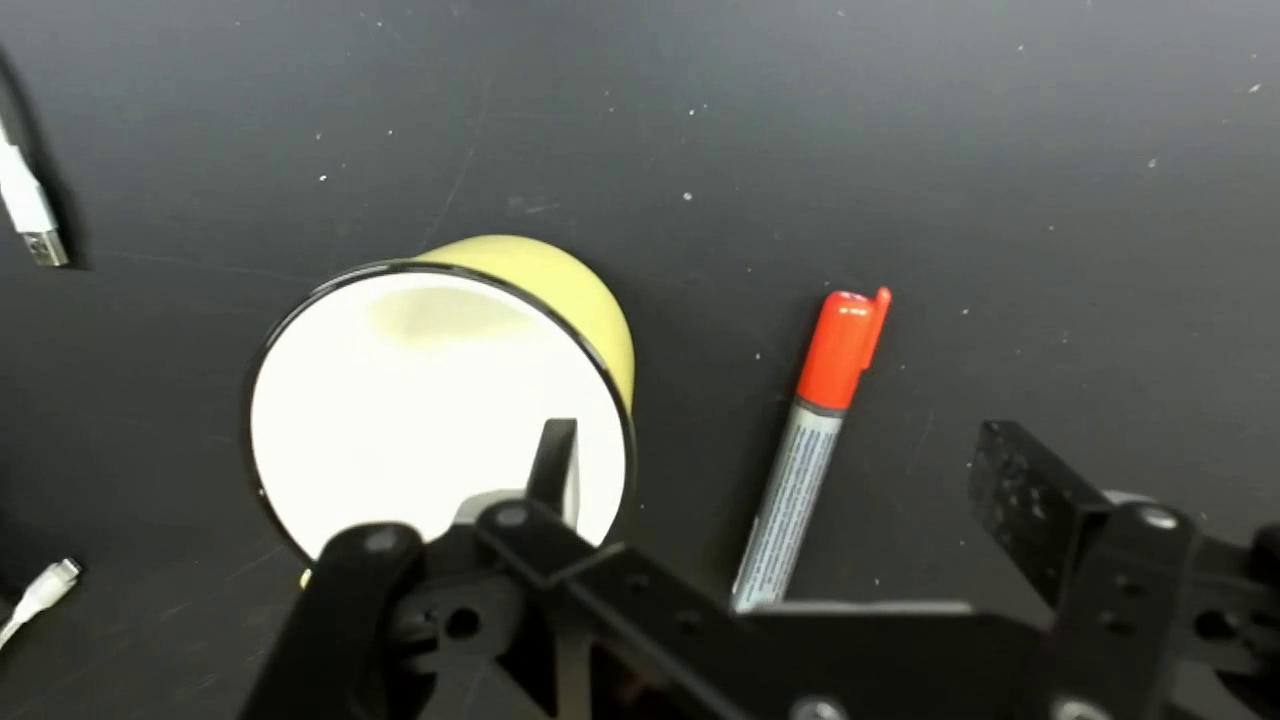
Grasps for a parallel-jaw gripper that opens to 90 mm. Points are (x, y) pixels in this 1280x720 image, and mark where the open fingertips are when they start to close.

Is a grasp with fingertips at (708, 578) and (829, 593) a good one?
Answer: No

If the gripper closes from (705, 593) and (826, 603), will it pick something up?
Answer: No

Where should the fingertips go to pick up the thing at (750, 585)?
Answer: [[746, 435], [853, 460]]

